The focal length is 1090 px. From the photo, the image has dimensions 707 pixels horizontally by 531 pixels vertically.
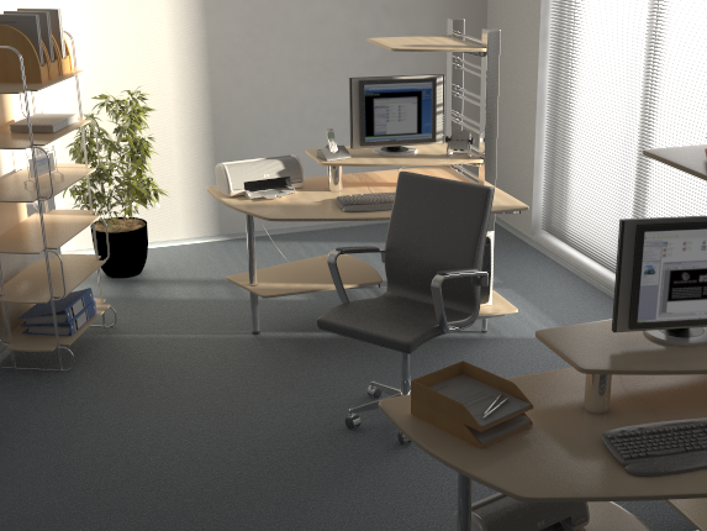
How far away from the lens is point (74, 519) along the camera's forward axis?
13.9 feet

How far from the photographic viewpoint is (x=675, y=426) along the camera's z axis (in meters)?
3.22

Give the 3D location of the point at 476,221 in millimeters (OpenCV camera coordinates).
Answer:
(536, -190, 4732)

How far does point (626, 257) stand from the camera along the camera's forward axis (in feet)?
11.1

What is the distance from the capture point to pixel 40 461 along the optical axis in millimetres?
4679

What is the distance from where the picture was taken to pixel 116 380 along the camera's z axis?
5414mm

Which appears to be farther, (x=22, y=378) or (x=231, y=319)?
(x=231, y=319)

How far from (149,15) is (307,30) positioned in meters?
1.00

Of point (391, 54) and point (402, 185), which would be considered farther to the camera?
point (391, 54)

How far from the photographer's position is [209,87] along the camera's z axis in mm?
7197

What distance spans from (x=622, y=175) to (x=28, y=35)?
3.25 meters

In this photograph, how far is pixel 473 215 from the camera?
4.75 m

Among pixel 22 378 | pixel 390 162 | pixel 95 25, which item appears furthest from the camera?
pixel 95 25

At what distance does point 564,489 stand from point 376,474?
164 centimetres

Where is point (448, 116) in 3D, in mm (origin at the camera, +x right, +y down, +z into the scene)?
(546, -849, 6278)

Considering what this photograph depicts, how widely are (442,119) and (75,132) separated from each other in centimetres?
244

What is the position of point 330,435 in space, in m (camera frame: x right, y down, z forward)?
(-0.10, 0.75, 4.82)

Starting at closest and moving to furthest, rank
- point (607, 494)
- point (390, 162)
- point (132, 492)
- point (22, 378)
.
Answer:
point (607, 494)
point (132, 492)
point (22, 378)
point (390, 162)

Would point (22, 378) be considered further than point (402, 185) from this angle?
Yes

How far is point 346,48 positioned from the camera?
7.40 meters

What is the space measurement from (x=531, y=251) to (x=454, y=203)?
2501mm

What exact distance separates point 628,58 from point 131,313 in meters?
3.13

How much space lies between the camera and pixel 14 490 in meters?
4.45
